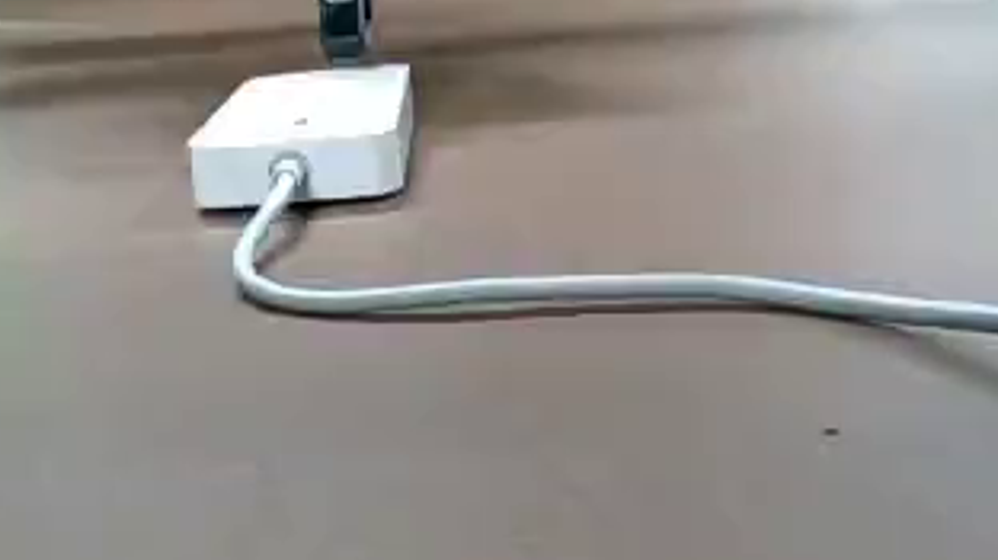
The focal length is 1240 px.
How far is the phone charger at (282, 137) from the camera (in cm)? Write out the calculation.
Real size ≈ 9.1 cm
Endpoints: (188, 145), (412, 128)
Size in pixels = √((412 - 188)² + (145 - 128)²) = 225 px
Distance from the camera = focal length × real size / size in pixels = 1240 × 9.1 / 225 = 50.2 cm
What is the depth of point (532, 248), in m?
0.427
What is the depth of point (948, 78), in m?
0.605
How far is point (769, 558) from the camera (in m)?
0.237
